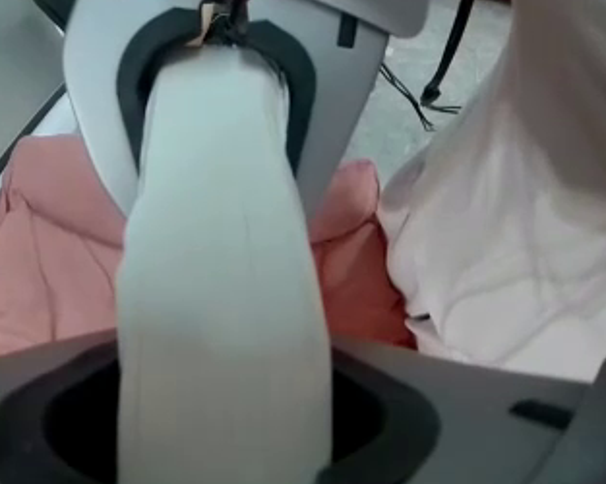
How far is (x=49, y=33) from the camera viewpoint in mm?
663

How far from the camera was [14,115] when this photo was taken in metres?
0.647

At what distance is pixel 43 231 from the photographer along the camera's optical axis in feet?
0.895

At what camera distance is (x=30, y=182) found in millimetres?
256

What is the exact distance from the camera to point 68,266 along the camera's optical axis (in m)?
0.293

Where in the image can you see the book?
(217, 275)

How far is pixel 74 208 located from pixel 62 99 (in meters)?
0.989

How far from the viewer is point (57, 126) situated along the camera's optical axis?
0.785 m

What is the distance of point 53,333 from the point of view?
245mm

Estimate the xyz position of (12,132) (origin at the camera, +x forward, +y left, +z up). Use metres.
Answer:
(0.662, 1.036, 0.368)

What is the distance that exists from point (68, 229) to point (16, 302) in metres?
0.126

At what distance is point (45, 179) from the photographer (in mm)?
271

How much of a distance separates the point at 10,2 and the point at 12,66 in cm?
24.8

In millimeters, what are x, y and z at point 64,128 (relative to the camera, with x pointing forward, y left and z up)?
(793, 880, 409)

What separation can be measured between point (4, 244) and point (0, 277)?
0.142ft
